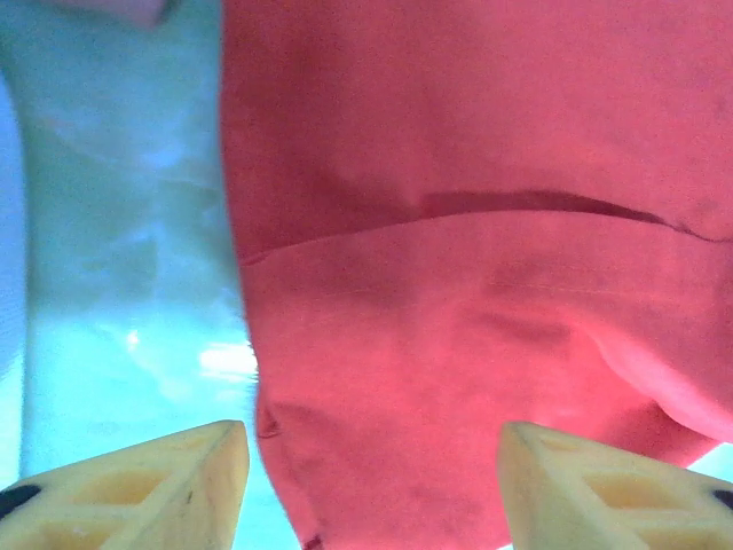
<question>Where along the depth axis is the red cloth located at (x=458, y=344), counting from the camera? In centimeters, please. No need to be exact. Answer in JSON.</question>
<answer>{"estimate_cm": 14}</answer>
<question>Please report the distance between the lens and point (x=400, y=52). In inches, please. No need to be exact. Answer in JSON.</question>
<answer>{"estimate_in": 5}</answer>
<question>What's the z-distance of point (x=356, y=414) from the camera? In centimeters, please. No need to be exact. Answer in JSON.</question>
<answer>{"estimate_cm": 15}</answer>
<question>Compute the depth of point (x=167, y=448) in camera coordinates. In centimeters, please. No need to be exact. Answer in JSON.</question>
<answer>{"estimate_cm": 8}</answer>
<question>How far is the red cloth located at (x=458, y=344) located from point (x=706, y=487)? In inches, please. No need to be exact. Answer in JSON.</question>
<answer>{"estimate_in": 3}</answer>
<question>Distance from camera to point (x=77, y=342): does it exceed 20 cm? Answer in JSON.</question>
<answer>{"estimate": false}</answer>
